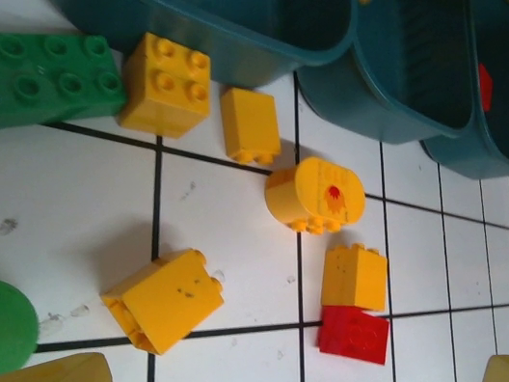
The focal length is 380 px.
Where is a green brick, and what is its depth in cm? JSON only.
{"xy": [43, 77], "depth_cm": 15.6}
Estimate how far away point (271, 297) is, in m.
0.242
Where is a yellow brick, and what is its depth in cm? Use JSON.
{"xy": [249, 111], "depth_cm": 23.0}
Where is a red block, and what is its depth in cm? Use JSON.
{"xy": [352, 333], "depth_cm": 25.2}
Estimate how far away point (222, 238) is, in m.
0.224
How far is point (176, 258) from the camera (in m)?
0.174
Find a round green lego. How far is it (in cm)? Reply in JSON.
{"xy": [11, 320], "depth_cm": 12.8}
